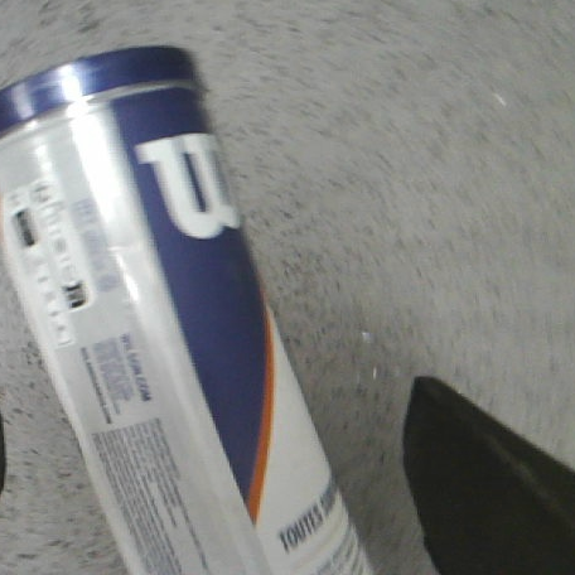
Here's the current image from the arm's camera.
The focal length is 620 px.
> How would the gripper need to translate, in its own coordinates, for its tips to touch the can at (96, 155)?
3.2 cm to the left; 3.9 cm up; 6.4 cm forward.
